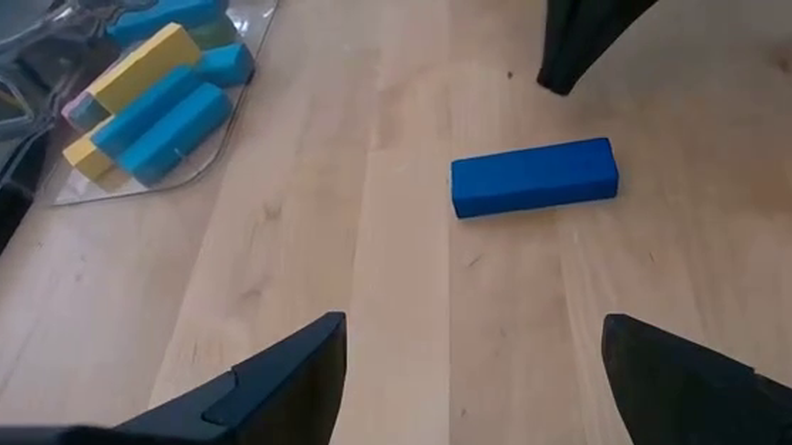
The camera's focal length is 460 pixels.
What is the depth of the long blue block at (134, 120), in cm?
28.9
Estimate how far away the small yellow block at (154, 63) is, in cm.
29.4
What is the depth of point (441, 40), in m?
0.293
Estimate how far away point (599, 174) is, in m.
0.192
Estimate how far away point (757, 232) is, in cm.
17.6
